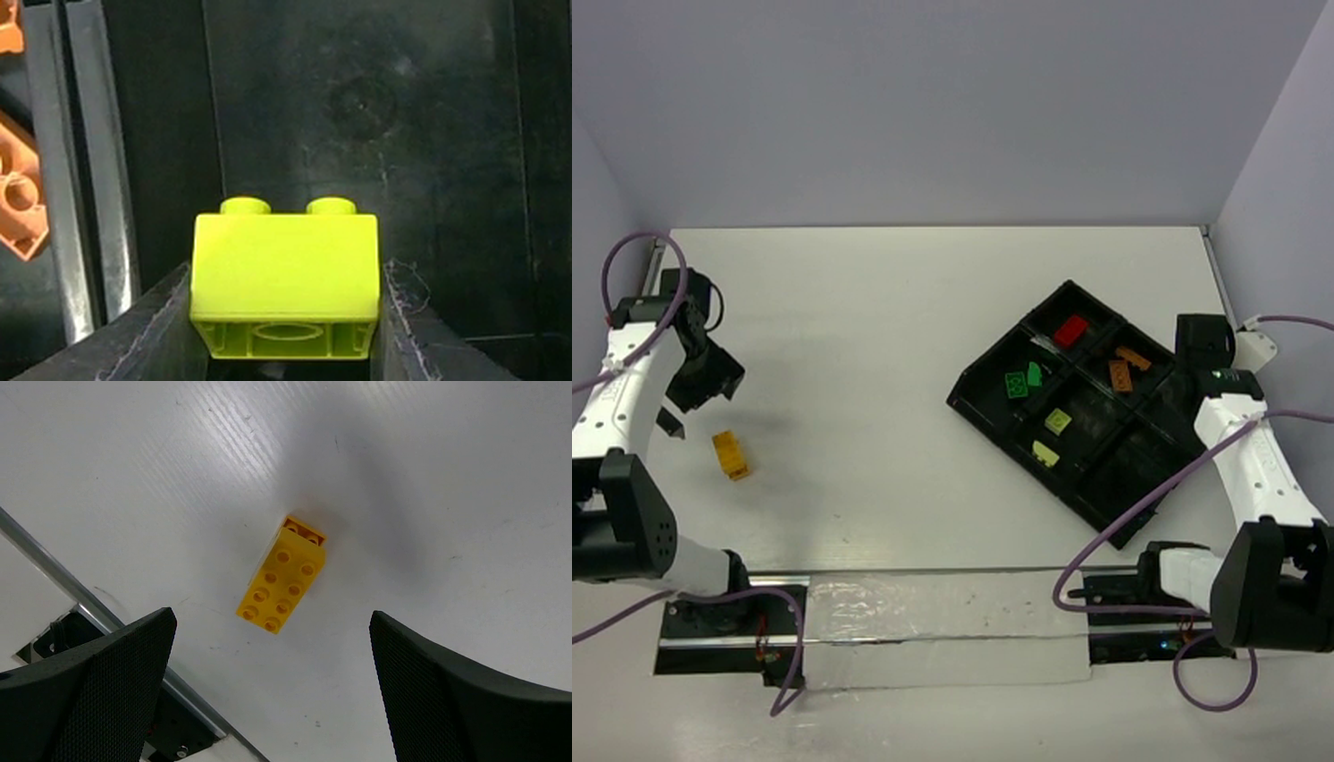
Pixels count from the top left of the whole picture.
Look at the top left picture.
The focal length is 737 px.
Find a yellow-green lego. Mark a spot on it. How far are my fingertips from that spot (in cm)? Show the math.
Where the fingertips would meet: pixel (289, 281), depth ≈ 14.9 cm
Yellow-green lego: pixel (281, 271), depth ≈ 13.3 cm
Forward = object depth − fingertip depth = 13.3 − 14.9 = -1.6 cm
Right of the fingertips ≈ -0.1 cm
Down from the fingertips ≈ -0.4 cm
Distance = √(forward² + right² + down²) = √((-1.6)² + (-0.1)² + (-0.4)²) = 1.7 cm
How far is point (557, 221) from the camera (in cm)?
18.2
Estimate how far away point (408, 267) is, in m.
0.24
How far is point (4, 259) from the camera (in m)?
0.26
